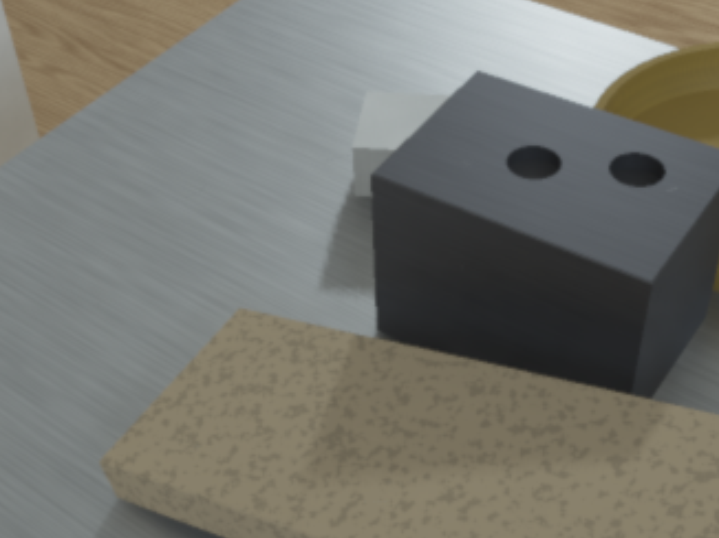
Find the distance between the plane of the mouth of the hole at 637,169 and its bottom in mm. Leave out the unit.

6

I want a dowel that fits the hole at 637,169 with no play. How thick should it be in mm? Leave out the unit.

15

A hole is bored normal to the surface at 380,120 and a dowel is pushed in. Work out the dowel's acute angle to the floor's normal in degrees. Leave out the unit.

0

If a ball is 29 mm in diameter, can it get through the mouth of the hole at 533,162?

No

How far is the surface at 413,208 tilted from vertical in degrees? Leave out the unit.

0

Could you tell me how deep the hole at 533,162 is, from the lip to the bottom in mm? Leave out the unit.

5

